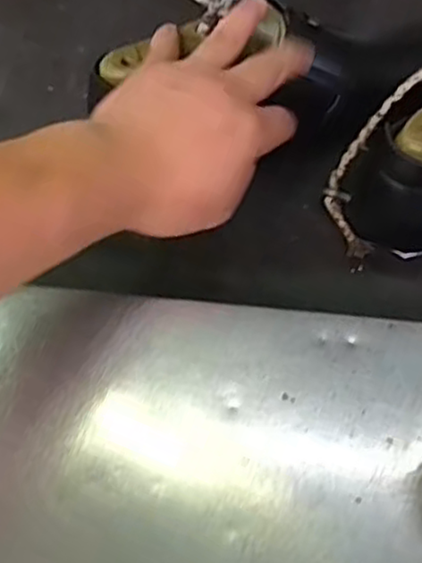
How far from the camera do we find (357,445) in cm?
34.4

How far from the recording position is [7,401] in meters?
0.36

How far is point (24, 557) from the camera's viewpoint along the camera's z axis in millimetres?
321

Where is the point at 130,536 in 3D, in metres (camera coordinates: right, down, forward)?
(-0.037, 0.118, 0.324)

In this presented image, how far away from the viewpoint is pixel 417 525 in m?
0.32

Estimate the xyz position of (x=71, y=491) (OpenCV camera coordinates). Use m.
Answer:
(-0.066, 0.100, 0.333)

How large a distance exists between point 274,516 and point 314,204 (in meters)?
0.22

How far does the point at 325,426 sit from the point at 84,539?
127mm

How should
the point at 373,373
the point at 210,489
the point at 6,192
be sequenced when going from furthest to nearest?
1. the point at 373,373
2. the point at 210,489
3. the point at 6,192

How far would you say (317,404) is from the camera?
0.36 meters

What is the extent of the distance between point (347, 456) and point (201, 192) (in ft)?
0.49

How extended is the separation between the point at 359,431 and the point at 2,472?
0.18 meters

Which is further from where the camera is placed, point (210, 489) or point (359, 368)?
point (359, 368)

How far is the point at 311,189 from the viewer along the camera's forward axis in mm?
475

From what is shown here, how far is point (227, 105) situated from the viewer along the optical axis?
35.7 cm

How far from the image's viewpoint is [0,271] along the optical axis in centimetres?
29.9

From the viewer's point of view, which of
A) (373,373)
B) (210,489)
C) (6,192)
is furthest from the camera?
(373,373)

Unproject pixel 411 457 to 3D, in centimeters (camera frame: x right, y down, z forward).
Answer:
(9.7, 8.5, 34.1)

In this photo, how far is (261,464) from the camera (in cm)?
33.7

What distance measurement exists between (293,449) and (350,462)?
0.03 m

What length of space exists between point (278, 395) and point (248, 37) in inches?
8.14
